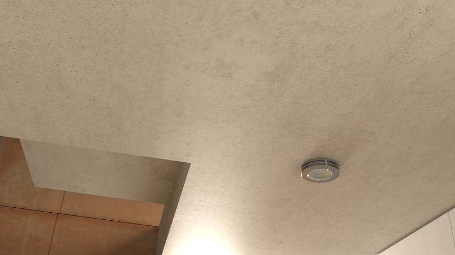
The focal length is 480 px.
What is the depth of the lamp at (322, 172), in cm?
227.0
